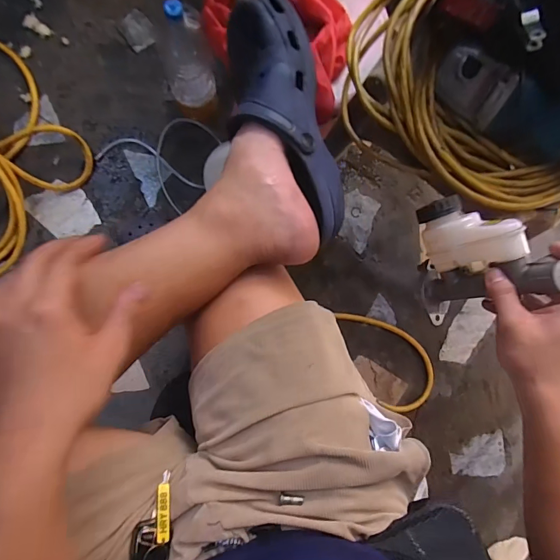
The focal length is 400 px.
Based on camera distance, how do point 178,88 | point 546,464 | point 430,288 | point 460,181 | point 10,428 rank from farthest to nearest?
point 178,88, point 460,181, point 430,288, point 546,464, point 10,428

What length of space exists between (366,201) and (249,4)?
64.1cm

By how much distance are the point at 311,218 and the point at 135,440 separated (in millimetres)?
318

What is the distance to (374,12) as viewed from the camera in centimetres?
65.6

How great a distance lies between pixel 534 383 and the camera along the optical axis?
371 mm

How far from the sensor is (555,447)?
35.8cm

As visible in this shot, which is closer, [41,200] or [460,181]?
[460,181]

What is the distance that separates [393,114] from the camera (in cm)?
60.7

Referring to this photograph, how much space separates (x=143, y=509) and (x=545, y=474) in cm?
39.0

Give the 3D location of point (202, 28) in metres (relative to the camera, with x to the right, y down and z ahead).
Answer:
(-0.140, -0.454, 0.766)

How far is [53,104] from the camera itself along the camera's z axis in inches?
39.07

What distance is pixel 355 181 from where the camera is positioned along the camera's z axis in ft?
3.423

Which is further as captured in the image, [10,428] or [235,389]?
[235,389]

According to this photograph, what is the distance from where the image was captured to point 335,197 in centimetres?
46.6

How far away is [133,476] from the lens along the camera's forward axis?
413mm

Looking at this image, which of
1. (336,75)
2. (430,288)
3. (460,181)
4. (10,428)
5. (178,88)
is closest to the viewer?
(10,428)

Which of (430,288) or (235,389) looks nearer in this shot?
(235,389)

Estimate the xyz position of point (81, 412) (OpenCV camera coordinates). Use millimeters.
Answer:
(-141, 95, 277)

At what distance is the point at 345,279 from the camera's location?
1.006 metres

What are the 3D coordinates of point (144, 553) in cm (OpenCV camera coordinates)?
(-12.7, 25.7, 35.2)

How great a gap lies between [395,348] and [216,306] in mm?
682

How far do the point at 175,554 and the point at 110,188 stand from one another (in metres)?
0.845

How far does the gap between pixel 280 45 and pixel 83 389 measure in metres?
0.393
